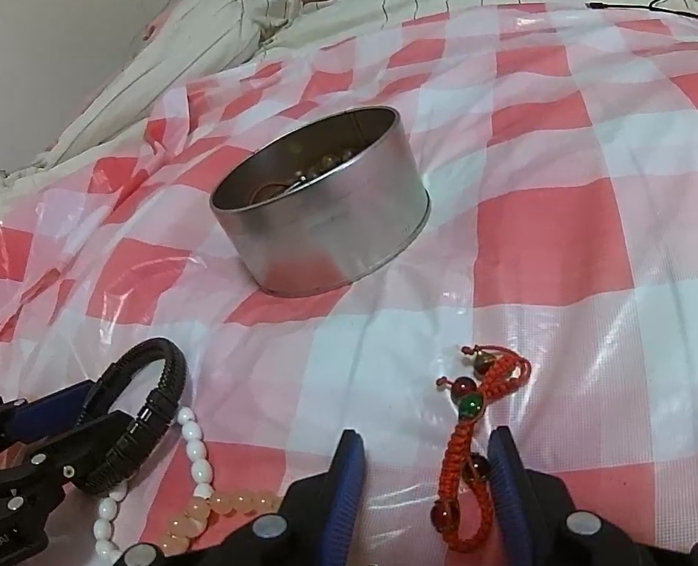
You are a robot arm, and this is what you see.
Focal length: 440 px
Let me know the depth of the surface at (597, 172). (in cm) 15 centimetres
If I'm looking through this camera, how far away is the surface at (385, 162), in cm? 18 centimetres
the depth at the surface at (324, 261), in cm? 18 centimetres
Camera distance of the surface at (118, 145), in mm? 577 millimetres
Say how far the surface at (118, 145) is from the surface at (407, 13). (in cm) 48 centimetres
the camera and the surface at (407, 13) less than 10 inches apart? no
